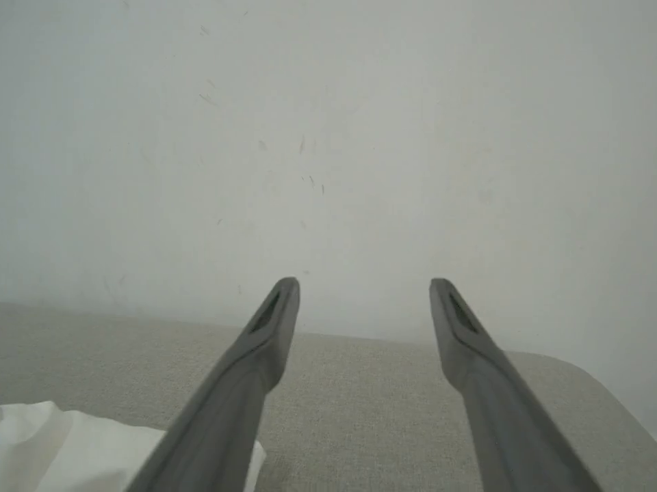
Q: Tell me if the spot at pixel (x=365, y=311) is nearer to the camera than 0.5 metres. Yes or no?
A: No
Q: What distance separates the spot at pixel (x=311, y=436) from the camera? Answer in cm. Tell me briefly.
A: The camera is separated from the spot at pixel (x=311, y=436) by 30.3 centimetres.
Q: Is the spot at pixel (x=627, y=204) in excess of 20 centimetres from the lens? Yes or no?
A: Yes
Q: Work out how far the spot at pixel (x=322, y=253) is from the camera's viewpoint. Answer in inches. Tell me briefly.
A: The z-distance from the camera to the spot at pixel (x=322, y=253) is 23.5 inches.
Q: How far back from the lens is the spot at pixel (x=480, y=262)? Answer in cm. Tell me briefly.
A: From the viewpoint of this photo, the spot at pixel (x=480, y=262) is 55.7 centimetres away.
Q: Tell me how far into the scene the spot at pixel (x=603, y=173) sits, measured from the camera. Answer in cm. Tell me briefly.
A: In camera coordinates, the spot at pixel (x=603, y=173) has a depth of 50.0 centimetres.
